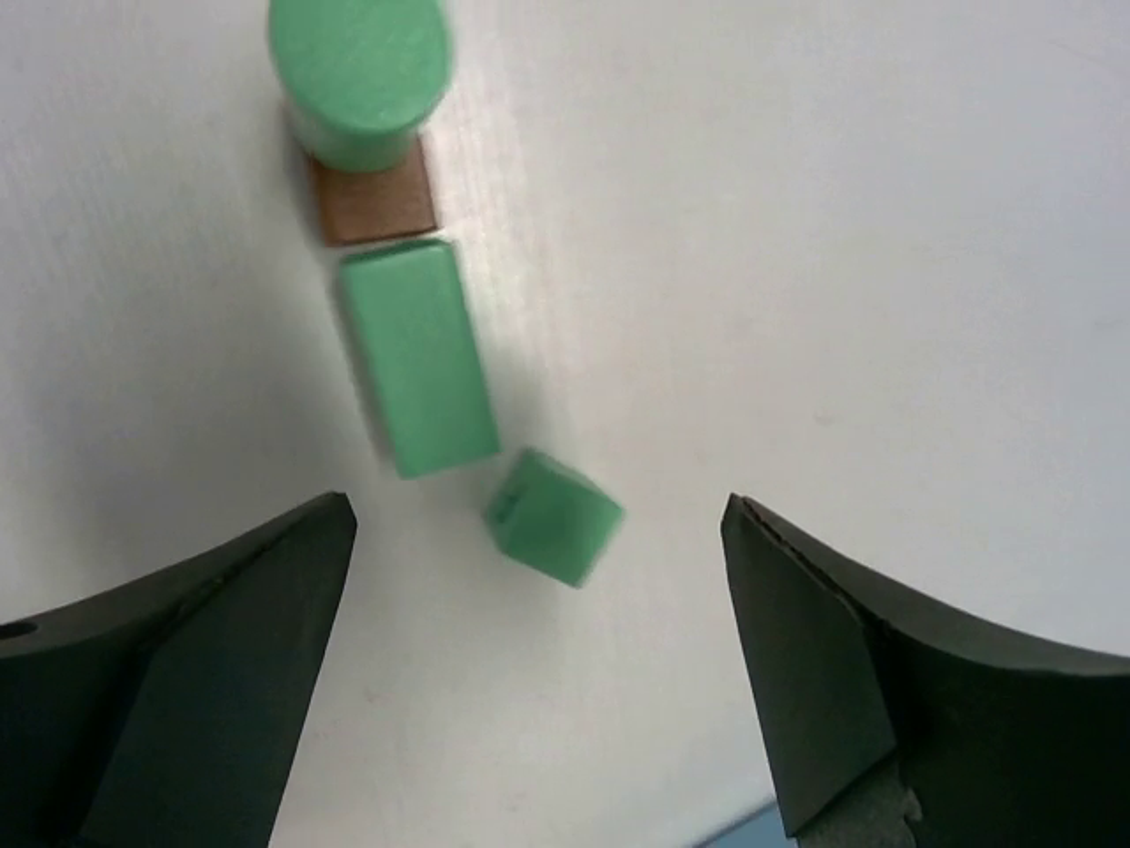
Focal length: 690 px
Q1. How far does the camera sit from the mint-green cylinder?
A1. Roughly 11.0cm

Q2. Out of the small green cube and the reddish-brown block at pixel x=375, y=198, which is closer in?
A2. The reddish-brown block

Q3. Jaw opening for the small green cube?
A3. Roughly 4.0cm

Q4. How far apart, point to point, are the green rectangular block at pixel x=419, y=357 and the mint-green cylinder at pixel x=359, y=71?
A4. Roughly 8.2cm

